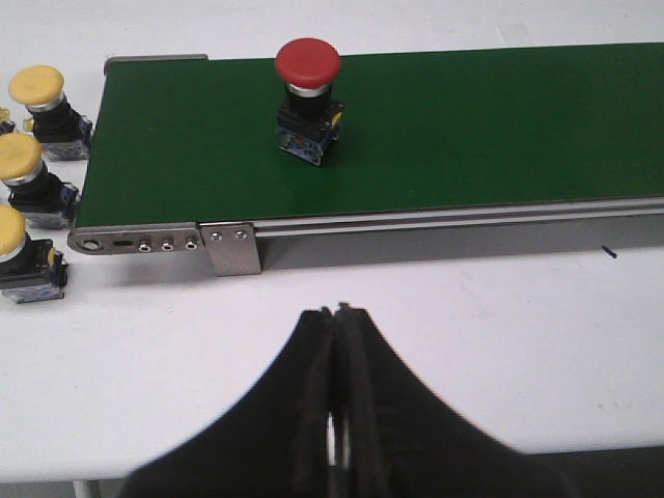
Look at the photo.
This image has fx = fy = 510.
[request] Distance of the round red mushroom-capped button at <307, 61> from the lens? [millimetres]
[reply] 296 millimetres.
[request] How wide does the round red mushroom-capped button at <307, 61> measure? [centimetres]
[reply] 4 centimetres.
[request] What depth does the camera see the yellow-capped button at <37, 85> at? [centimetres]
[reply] 37 centimetres.
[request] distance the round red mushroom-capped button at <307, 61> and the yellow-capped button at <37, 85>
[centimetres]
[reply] 21 centimetres.
